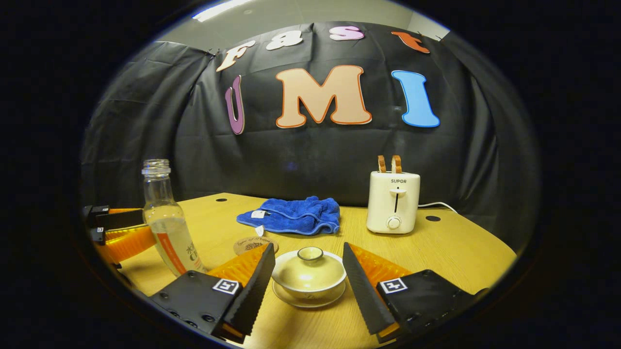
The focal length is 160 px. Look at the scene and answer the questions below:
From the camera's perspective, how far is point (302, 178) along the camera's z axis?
26.00 inches

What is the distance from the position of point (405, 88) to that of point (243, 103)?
76.6 cm

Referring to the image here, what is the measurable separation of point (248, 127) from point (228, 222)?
507 mm

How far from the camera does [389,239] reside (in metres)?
0.327

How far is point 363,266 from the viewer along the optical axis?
9.4cm

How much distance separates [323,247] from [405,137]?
1.722 feet

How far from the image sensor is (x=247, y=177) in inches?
28.75

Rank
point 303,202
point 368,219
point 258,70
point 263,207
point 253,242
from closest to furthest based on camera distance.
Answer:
point 253,242 < point 368,219 < point 303,202 < point 263,207 < point 258,70

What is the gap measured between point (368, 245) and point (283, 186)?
480 mm

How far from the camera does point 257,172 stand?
71.1cm

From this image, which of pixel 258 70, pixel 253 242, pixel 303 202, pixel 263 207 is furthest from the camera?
pixel 258 70

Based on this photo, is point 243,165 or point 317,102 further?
point 243,165

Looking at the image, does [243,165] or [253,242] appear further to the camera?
[243,165]

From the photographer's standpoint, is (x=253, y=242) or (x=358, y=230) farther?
(x=358, y=230)

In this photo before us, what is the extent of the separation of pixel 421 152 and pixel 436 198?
0.229 meters

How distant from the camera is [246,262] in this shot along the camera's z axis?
0.101 meters

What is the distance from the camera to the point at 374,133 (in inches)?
21.39

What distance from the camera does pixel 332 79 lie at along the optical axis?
1.778 feet

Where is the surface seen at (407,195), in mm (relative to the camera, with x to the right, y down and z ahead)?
(228, 46, 320)

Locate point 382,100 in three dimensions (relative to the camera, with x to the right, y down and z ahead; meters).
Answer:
(0.284, -0.355, 0.509)

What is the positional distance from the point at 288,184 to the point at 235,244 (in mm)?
429

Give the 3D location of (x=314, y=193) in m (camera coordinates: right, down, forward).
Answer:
(0.012, 0.073, 0.660)

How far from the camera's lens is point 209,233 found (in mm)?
316
